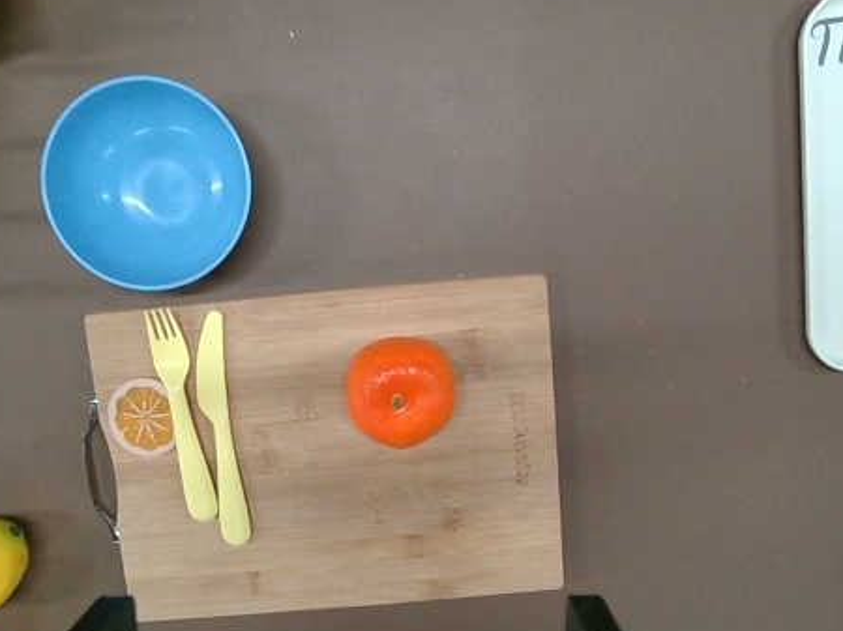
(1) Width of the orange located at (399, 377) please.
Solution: 7.1 centimeters
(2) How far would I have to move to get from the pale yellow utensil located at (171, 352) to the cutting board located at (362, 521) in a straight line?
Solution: 18.5 centimeters
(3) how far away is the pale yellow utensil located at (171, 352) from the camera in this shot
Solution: 51.4 centimeters
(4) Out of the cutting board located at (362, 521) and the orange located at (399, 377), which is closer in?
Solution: the orange
